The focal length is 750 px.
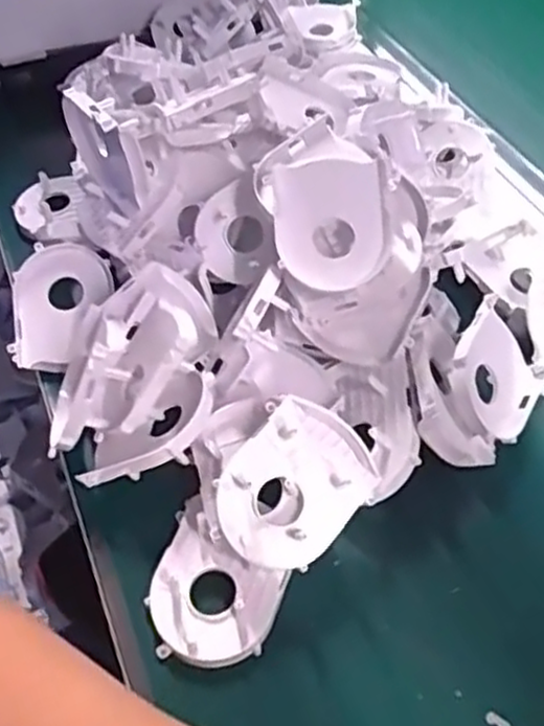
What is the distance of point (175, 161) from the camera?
46.3 cm

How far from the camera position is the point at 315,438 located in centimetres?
40.0

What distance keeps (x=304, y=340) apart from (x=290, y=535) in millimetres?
128

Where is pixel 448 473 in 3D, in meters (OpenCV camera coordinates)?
(0.101, 0.062, 0.443)

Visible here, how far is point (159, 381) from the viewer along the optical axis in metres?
0.417

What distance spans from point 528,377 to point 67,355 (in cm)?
29.1

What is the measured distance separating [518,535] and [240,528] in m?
0.156

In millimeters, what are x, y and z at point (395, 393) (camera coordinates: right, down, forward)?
(70, 17, 429)

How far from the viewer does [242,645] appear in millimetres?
387

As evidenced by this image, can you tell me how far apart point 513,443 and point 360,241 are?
148 millimetres

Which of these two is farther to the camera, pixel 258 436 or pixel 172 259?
pixel 172 259

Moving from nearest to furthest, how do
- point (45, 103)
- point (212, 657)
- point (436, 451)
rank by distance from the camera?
1. point (212, 657)
2. point (436, 451)
3. point (45, 103)

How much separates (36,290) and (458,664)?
0.331 m

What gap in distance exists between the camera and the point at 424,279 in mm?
433

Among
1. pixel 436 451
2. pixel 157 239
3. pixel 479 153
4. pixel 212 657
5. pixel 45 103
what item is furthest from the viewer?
pixel 45 103

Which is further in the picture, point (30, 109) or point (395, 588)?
point (30, 109)

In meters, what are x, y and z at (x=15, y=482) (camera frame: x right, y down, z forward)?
(-0.220, 0.101, 0.655)

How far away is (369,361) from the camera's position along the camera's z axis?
16.77 inches

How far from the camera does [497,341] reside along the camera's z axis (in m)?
0.461

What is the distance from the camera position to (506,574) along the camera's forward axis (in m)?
0.412

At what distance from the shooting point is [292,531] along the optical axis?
38.8cm

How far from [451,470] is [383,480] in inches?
2.28
